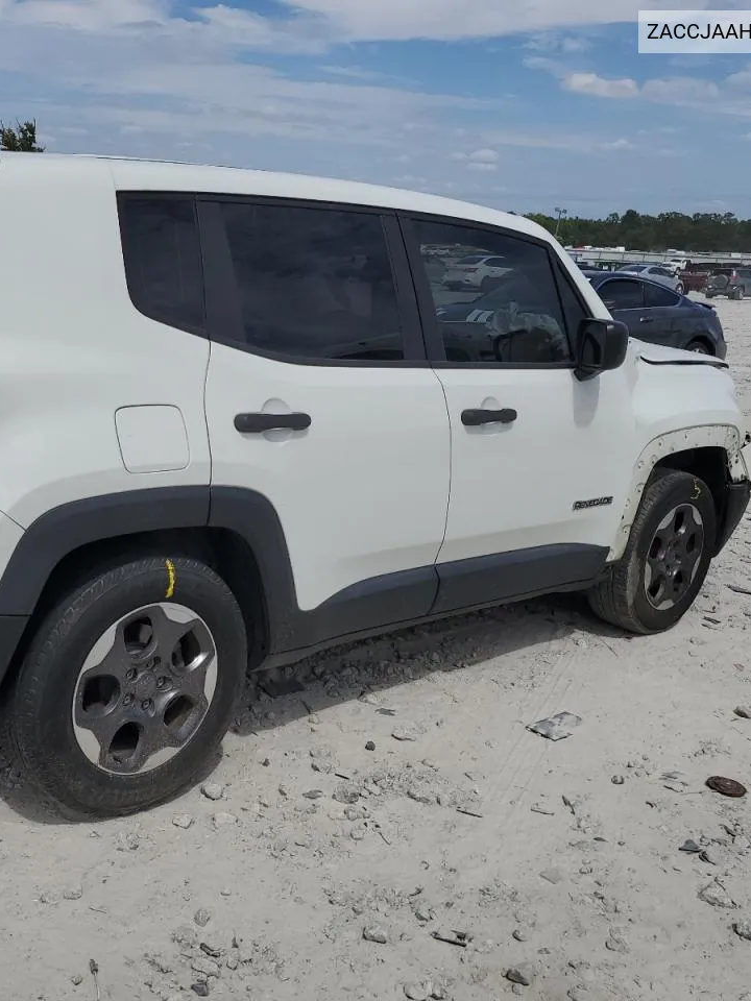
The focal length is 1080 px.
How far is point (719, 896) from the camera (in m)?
3.059
